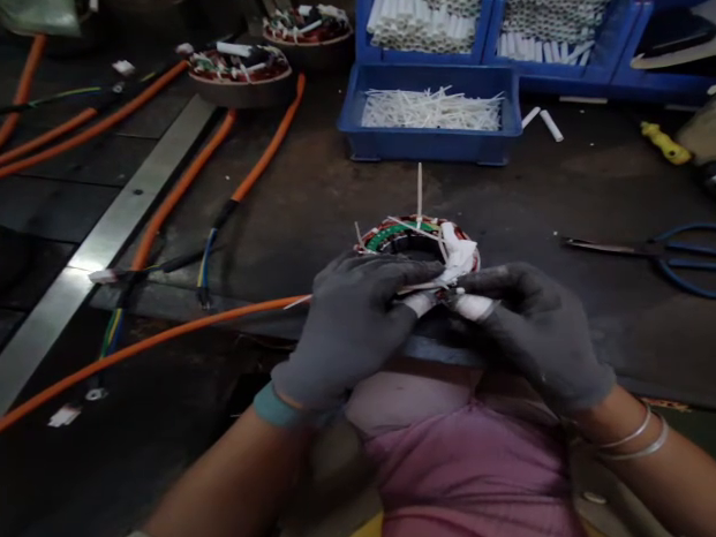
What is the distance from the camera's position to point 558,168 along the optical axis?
397 millimetres

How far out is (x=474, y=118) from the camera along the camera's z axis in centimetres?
42.6

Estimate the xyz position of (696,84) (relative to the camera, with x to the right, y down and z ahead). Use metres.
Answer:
(0.410, -0.297, 0.374)

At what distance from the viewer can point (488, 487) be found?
284 mm

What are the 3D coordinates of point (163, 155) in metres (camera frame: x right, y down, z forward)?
(-0.229, -0.183, 0.493)

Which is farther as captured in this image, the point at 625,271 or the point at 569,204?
the point at 569,204

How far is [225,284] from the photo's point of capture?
1.350ft

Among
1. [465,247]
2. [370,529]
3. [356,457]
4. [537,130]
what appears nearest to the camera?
[370,529]

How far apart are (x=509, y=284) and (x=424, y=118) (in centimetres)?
31.0

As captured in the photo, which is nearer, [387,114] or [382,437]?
[382,437]

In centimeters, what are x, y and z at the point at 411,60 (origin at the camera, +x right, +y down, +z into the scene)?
(6.8, -33.5, 43.6)

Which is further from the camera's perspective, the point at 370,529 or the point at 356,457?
the point at 356,457

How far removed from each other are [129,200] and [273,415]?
38.7 centimetres

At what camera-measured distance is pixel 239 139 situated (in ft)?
1.629

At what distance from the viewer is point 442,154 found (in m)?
0.411

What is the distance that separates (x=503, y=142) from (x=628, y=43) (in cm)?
20.1

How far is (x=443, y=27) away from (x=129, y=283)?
0.519 meters

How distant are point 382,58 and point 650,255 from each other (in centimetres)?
44.0

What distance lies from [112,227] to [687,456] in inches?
24.05

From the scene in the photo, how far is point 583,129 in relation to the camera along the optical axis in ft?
1.357

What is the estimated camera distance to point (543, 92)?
444 millimetres

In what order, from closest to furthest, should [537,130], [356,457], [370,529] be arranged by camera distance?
[370,529]
[356,457]
[537,130]

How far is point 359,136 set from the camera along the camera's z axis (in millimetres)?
404
